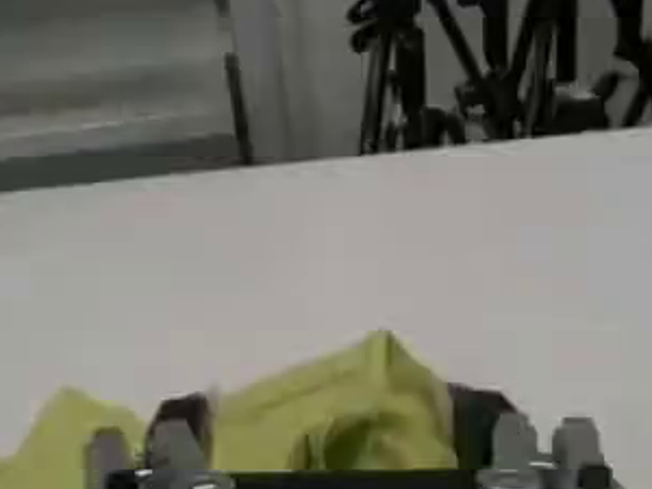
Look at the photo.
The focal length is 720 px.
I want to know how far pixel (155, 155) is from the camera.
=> ~146.3 cm
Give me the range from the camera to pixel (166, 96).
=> ~122.1 cm
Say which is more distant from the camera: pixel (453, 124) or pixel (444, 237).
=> Pixel (453, 124)
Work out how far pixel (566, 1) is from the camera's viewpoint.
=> ~116.8 cm
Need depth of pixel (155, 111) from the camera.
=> ~114.0 cm
